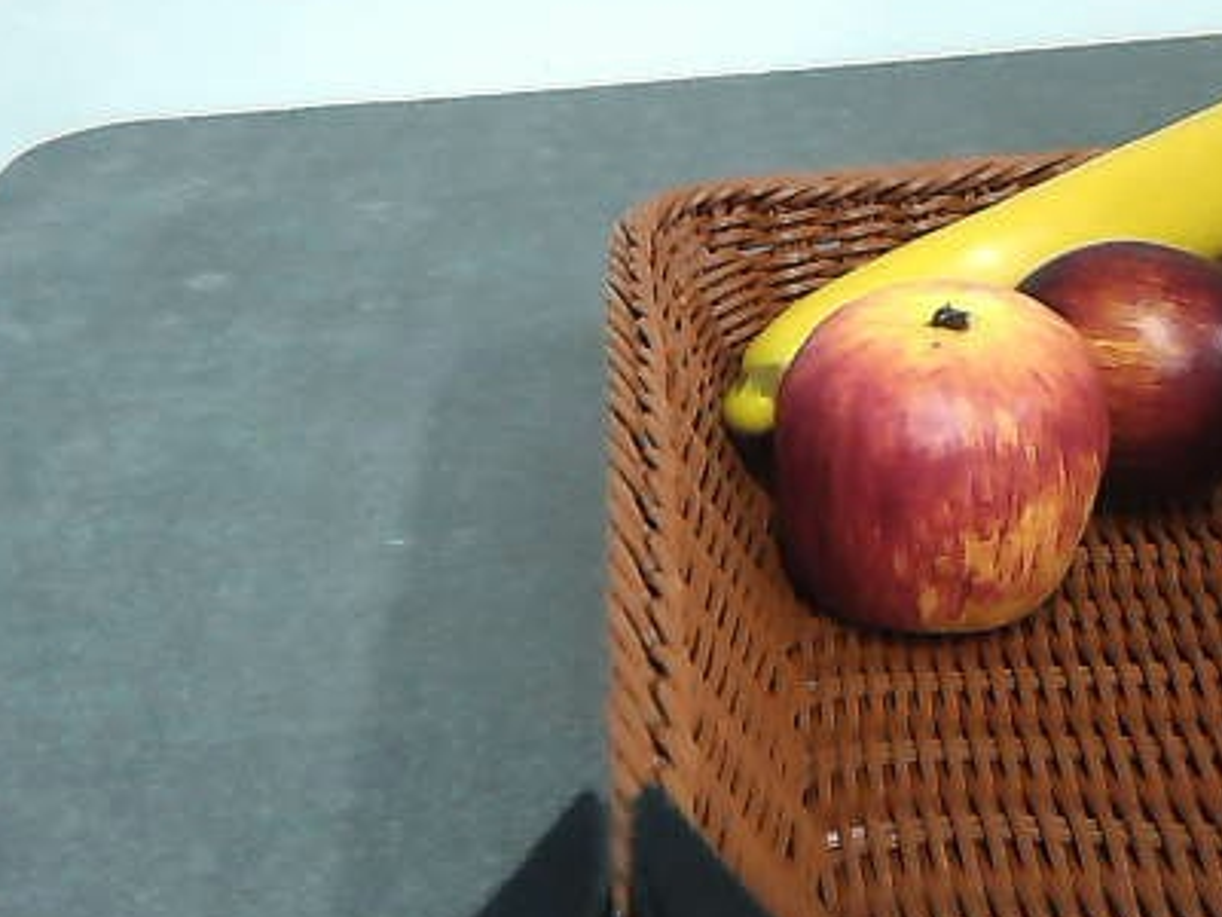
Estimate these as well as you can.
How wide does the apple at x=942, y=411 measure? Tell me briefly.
Best guess: 67 mm.
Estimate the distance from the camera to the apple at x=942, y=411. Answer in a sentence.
It's 273 mm away.
